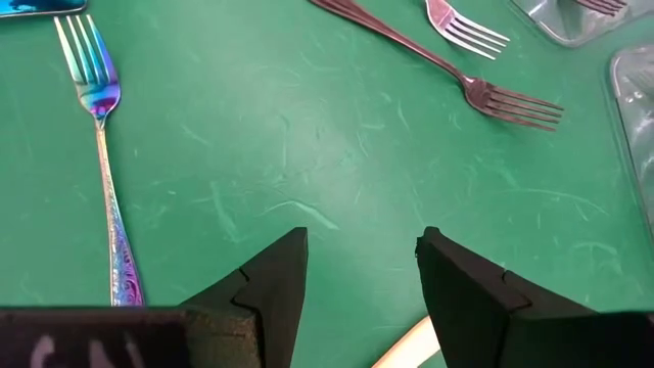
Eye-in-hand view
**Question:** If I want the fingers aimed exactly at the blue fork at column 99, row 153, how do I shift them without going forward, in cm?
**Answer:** left 15.2, up 0.4

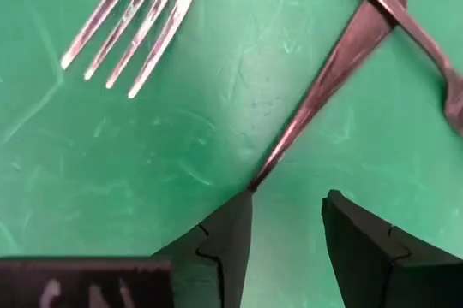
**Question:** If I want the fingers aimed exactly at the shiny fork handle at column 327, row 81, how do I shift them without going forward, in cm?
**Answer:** right 1.8, up 4.3

